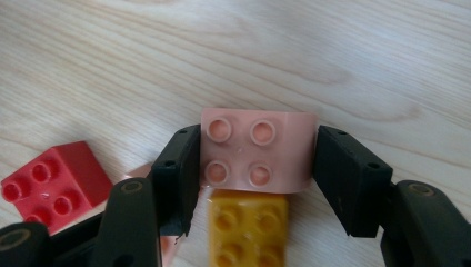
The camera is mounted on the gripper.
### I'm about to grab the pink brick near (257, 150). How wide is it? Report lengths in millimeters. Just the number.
29

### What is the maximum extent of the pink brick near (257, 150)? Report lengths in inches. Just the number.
1.6

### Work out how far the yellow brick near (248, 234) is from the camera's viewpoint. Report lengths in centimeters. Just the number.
8.4

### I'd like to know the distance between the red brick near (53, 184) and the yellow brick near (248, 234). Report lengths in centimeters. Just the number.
8.6

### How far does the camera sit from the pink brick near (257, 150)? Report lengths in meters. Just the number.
0.087

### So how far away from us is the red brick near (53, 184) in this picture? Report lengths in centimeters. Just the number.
10.3

